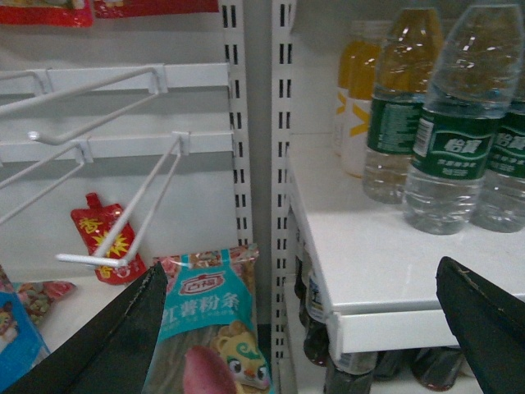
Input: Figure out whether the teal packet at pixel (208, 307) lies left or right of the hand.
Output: Left
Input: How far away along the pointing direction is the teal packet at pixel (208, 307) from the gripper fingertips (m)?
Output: 0.272m
